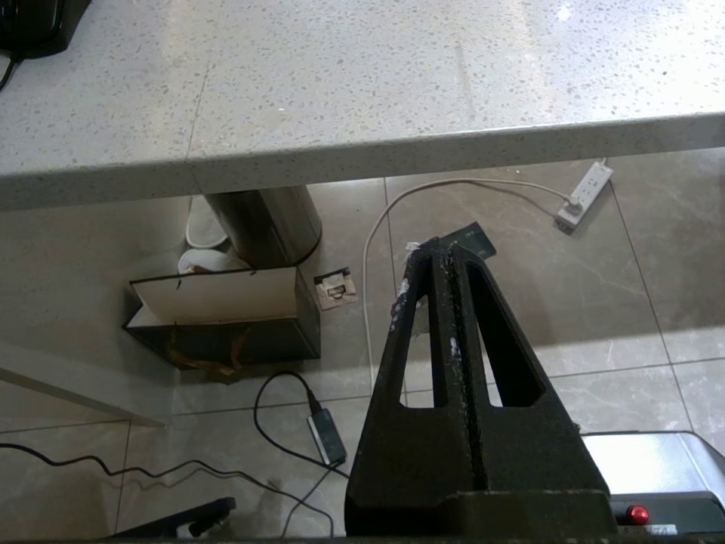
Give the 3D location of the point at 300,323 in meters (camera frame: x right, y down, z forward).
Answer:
(-0.116, 0.097, 0.952)

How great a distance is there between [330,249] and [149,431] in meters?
0.574

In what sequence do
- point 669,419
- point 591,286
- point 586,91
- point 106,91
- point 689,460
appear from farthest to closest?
point 591,286, point 669,419, point 689,460, point 106,91, point 586,91

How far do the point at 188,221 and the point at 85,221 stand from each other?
358 mm

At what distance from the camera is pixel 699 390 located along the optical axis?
102.2 cm

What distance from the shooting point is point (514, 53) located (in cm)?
33.9

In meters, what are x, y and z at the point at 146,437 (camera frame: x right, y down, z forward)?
(-0.465, 0.358, 1.096)

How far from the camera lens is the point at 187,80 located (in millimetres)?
344

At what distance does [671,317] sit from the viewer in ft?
3.593

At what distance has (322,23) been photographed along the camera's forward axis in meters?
0.362

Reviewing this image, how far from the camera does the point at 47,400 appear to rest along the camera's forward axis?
3.855 feet

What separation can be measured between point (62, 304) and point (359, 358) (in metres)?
0.578

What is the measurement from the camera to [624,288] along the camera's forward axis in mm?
1135

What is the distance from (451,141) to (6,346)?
0.690m

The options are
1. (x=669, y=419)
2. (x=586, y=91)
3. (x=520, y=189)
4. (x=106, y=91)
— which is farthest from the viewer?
(x=520, y=189)

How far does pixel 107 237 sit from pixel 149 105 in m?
0.656

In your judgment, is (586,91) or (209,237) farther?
(209,237)

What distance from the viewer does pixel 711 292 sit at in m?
1.113

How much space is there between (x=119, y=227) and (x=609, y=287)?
1.063 metres

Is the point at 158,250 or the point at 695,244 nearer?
the point at 158,250

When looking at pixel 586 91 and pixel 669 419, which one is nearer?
pixel 586 91

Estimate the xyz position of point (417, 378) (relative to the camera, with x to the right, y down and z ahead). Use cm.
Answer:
(12.2, 23.4, 108.3)

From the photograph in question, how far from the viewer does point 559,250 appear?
46.85 inches
